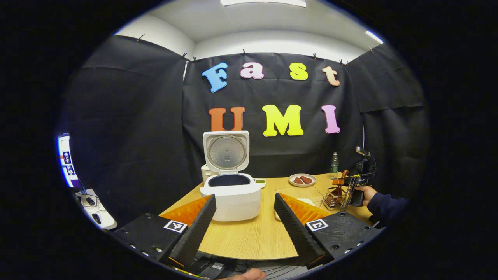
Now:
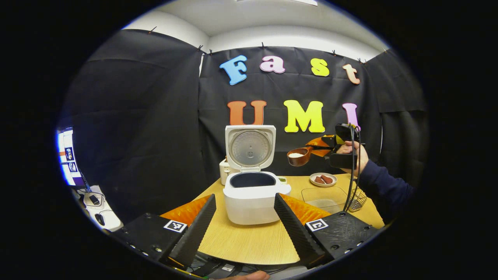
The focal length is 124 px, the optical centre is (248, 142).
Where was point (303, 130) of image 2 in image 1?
[282, 133]
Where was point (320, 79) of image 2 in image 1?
[299, 83]
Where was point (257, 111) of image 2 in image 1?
[237, 117]
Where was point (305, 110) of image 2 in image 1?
[283, 114]
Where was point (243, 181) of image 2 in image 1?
[222, 183]
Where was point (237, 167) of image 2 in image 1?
[216, 170]
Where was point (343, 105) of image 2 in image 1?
[322, 107]
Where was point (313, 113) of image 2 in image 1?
[291, 116]
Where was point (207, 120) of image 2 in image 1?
[190, 126]
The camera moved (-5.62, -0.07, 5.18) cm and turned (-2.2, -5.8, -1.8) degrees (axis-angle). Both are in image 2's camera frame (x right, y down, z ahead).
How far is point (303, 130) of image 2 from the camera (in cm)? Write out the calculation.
In image 1: (282, 133)
Lens distortion: small
Without the rotation = (282, 133) rotated by (2.2, 5.8, 1.8) degrees = (296, 129)
Parallax in x = 296 - 303 = -7 px, too small to triangulate
Depth ≈ 89.3 cm
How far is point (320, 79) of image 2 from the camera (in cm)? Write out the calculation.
In image 1: (299, 83)
Lens distortion: too large to triangulate
Depth ≈ 79.3 cm
